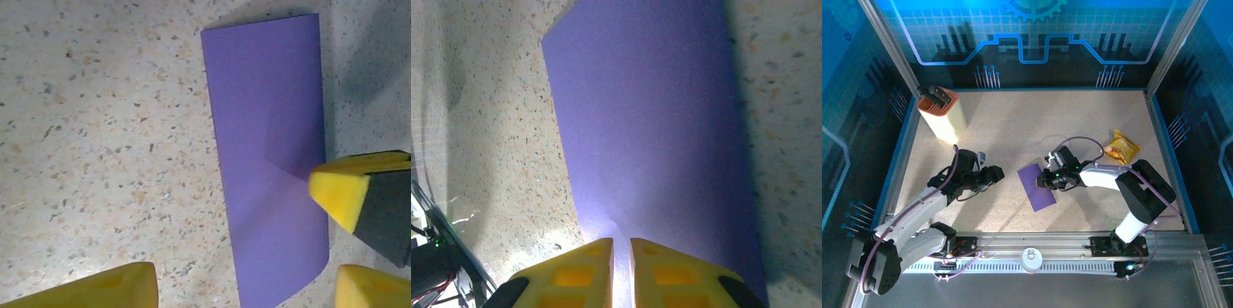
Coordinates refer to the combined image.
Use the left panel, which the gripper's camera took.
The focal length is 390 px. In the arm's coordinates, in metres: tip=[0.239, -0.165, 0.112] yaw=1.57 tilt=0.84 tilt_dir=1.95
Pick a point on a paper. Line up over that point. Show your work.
Paper: pixel (270, 161)
Where the gripper would land: (70, 189)
Gap right in the picture ~ 0.126 m
Gap up in the picture ~ -0.009 m, after correcting for the viewing angle (in raw pixels, the point is above the landing spot)
Picture right, in the arm's axes = (cos(yaw), sin(yaw)) = (cos(1.57), sin(1.57)) = (0.001, 1.000)
Picture up, in the arm's axes = (-sin(yaw), cos(yaw)) = (-1.000, 0.001)
Move = gap right * picture right + gap up * picture up = 0.126 * (0.001, 1.000) + (-0.009) * (-1.000, 0.001) = (0.009, 0.126) m
Goal = tip + move = (0.239, -0.165) + (0.009, 0.126) = (0.248, -0.039) m
Distance to move = sqrt(0.009**2 + 0.126**2) = 0.126 m
Already lined up (within 0.02 m)? 0.126 >= 0.02, so no
